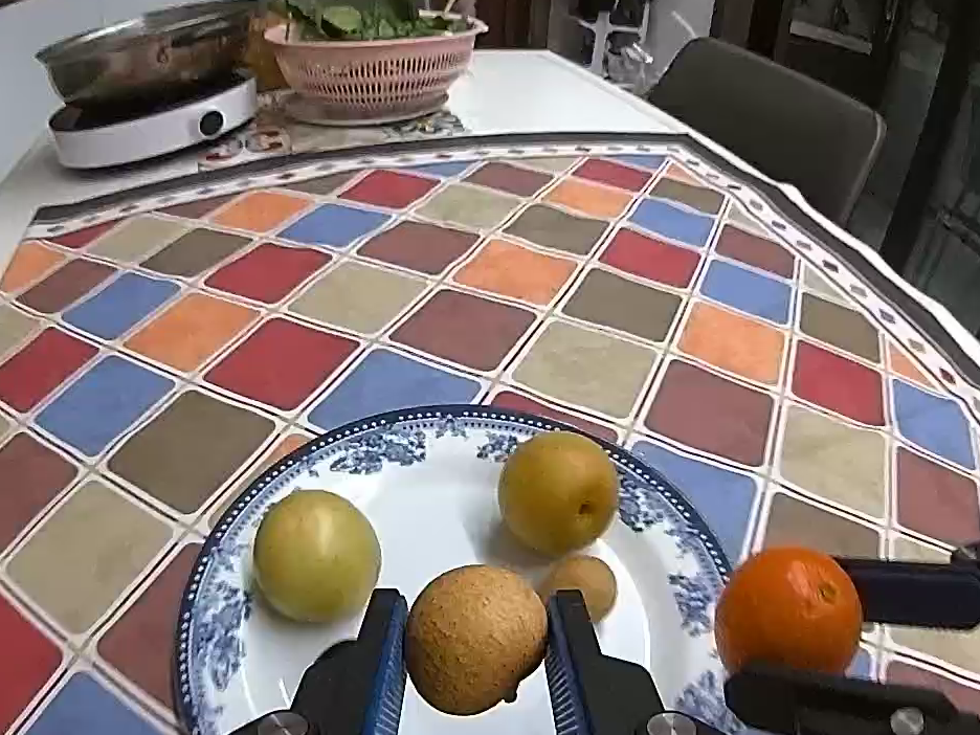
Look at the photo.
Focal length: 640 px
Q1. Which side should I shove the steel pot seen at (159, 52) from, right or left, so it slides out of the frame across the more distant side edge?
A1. left

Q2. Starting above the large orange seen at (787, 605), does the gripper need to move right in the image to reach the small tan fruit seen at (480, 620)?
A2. no

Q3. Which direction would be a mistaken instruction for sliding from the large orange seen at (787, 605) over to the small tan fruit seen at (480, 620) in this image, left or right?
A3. right

